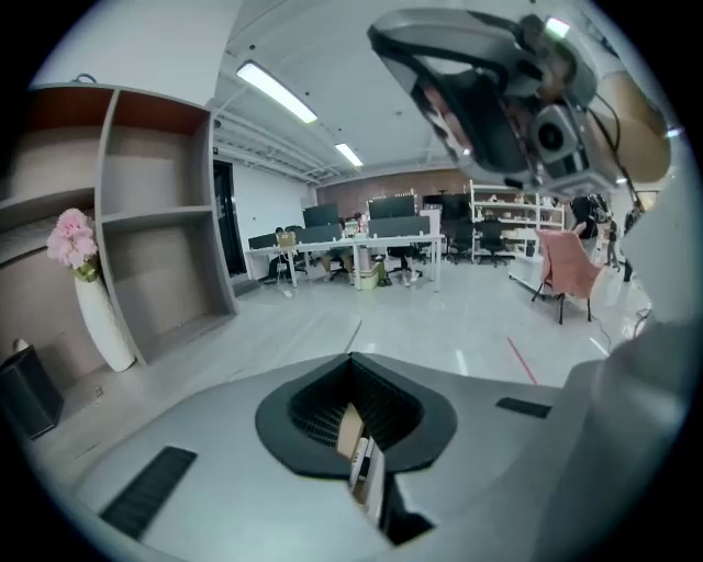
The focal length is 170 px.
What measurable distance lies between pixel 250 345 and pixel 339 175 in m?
5.390

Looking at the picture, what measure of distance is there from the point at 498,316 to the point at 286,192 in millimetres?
5002

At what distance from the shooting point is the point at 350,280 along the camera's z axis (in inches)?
112.56

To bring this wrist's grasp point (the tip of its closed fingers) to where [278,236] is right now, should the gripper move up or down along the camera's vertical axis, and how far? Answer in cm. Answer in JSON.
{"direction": "up", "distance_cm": 75.0}

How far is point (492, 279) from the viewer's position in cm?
237.3

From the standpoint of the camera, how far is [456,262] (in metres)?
3.533

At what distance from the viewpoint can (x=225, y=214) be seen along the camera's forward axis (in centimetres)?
274.8

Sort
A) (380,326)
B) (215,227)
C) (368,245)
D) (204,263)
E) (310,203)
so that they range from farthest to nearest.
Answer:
(310,203), (368,245), (380,326), (204,263), (215,227)

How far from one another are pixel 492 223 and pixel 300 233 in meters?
4.232

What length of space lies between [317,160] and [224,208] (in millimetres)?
2393

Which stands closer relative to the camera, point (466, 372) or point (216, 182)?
point (466, 372)

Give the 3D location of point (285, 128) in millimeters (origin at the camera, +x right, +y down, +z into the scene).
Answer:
(-1100, -2582, 2196)

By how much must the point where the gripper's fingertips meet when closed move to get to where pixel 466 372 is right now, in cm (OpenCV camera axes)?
(82.0, 62.2, 80.8)

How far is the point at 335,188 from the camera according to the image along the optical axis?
189.17 inches

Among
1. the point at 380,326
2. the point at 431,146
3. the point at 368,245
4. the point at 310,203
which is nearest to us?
the point at 380,326

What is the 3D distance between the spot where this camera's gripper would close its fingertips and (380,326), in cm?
160.6

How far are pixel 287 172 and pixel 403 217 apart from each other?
332.4 centimetres

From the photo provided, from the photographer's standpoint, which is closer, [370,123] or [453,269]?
[370,123]

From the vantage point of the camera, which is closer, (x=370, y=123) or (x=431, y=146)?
(x=370, y=123)

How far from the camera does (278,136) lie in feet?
7.518

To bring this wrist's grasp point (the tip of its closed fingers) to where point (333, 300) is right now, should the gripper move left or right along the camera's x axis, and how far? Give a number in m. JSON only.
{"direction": "left", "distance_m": 0.221}

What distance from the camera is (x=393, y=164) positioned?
4034mm

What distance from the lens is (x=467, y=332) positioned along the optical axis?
131.2 centimetres

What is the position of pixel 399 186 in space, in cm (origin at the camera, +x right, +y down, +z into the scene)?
(143.9, -256.8, 421.2)

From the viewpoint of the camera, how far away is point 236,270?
304.6 centimetres

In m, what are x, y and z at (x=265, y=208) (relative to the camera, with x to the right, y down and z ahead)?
(-1.960, -1.629, 3.502)

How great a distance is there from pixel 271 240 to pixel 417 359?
289.4cm
